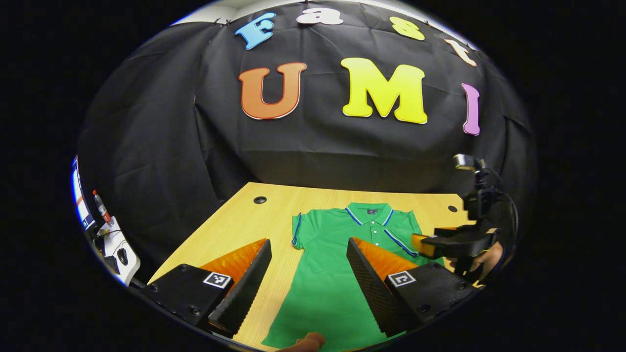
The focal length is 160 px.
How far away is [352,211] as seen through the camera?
0.51 meters

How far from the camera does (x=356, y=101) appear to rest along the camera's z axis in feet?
1.62

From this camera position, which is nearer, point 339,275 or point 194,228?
point 339,275

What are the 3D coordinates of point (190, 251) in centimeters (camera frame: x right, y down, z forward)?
(-34.3, 22.9, 29.5)

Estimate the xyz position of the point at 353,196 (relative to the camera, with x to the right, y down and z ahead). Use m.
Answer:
(0.167, 0.077, 0.609)

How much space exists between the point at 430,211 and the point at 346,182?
1.227 feet

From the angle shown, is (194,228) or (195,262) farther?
(194,228)

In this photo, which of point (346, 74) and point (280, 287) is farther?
point (346, 74)

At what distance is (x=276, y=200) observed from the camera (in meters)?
0.58

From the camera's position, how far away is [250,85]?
52.8 cm

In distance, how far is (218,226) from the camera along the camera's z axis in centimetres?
42.0

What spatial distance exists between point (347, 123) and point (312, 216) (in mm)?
393

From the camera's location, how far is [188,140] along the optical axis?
542 millimetres

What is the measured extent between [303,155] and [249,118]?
1.011 ft

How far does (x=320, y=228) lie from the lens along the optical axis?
0.44m

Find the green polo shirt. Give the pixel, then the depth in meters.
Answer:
(332, 274), 0.284 meters

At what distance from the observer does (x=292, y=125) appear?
573mm

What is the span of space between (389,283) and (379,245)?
350 mm
